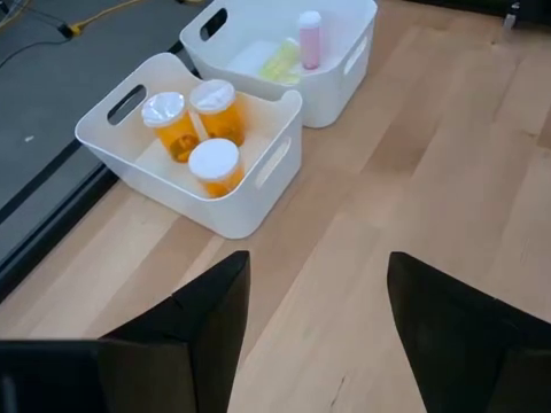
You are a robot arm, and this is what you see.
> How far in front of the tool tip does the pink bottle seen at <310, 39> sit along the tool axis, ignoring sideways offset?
39.1 cm.
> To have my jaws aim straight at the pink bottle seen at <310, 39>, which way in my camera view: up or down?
Up.
